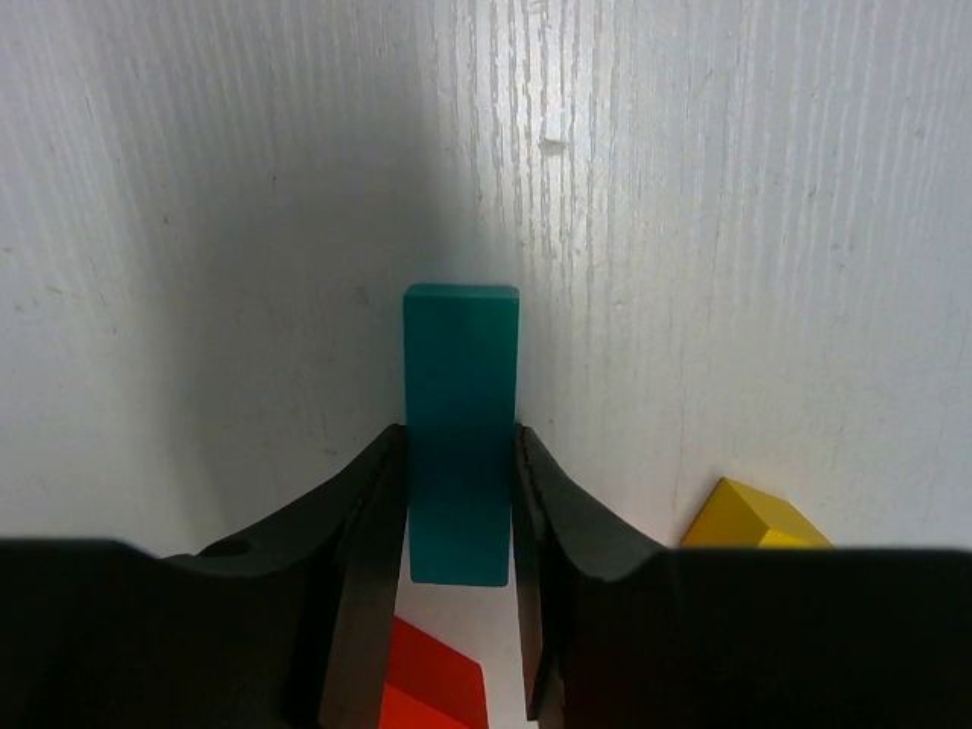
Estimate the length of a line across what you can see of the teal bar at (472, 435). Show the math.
Real size: about 2.4 cm
Endpoints: (409, 434), (512, 436)
Apparent size = sqrt((512 - 409)^2 + (436 - 434)^2) = 103 px
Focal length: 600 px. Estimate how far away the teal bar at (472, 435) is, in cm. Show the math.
Distance from the camera = focal length * real size / apparent size = 600 * 2.4 / 103 = 14.0 cm
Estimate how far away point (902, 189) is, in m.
0.141
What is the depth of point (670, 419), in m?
0.157
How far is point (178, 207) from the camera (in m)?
0.127
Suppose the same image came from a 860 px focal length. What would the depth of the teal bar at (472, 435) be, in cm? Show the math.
Distance from the camera = focal length * real size / apparent size = 860 * 2.4 / 103 = 20.0 cm
